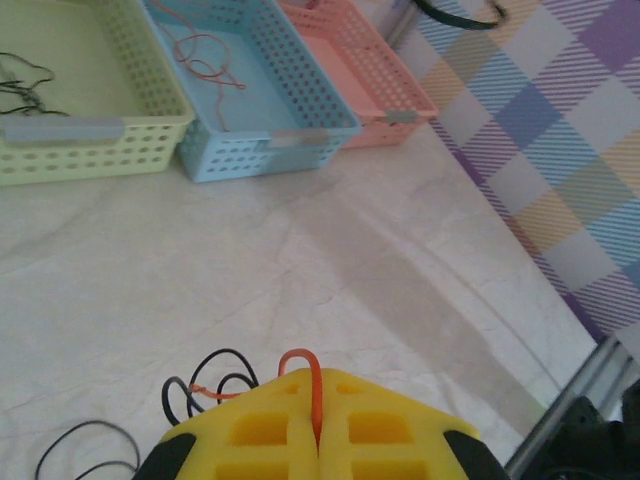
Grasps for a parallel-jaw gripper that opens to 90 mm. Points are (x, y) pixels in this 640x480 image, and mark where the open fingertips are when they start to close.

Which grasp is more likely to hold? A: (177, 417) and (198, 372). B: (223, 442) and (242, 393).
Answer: A

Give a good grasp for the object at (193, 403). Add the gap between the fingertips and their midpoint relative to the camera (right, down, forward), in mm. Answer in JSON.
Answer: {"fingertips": [[164, 385], [223, 402]], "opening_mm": 47, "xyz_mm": [-92, 118, 302]}

